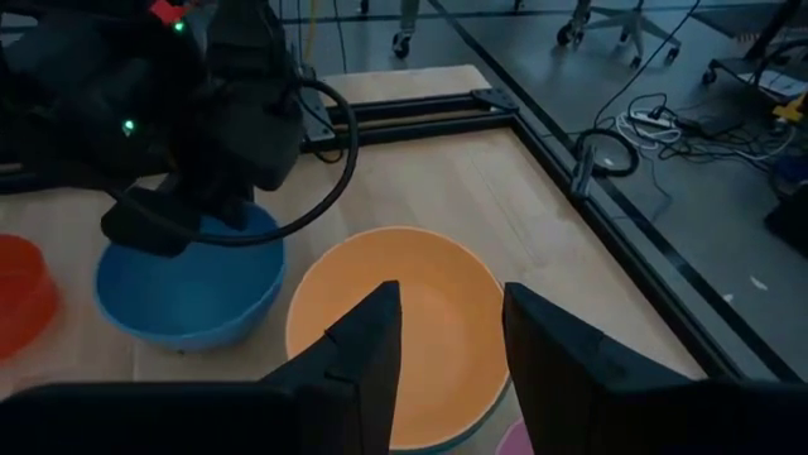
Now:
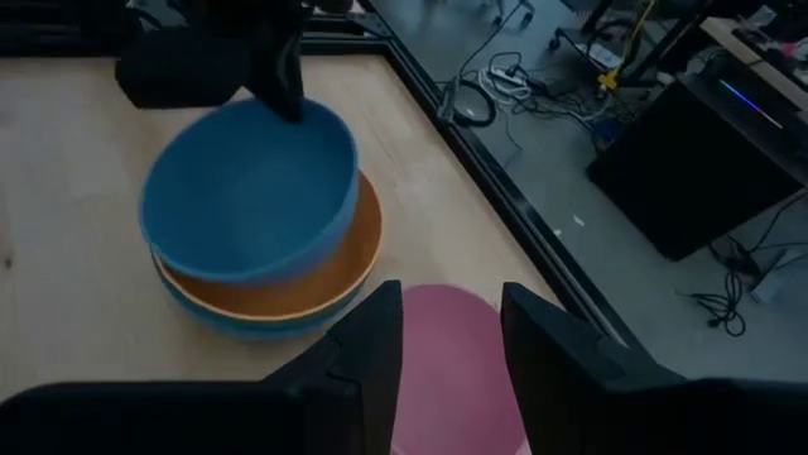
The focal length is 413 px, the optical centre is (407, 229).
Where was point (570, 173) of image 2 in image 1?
[740, 225]
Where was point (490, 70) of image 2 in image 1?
[629, 114]
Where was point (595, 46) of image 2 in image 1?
[766, 73]
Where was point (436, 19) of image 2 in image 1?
[566, 68]
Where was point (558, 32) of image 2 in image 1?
[714, 64]
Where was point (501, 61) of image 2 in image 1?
[643, 104]
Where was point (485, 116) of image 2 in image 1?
[625, 165]
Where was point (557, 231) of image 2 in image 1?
[727, 297]
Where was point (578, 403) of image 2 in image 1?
on the gripper
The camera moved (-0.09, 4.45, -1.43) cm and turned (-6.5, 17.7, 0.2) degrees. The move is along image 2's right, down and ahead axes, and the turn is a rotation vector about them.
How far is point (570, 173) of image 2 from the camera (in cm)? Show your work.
Match in image 1: (740, 225)
Lens distortion: small
With the camera's turn undone = (740, 225) rotated by (6.5, -17.7, -0.2) degrees = (568, 181)
Shift in y = 181 − 173 = 8 px, too small to triangulate
Depth by eye ≈ 202.7 cm
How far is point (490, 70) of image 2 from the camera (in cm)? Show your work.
Match in image 1: (629, 114)
Lens distortion: small
With the camera's turn undone = (629, 114) rotated by (6.5, -17.7, -0.2) degrees = (488, 76)
Shift in y = 76 − 70 = 6 px, too small to triangulate
Depth by eye ≈ 230.1 cm
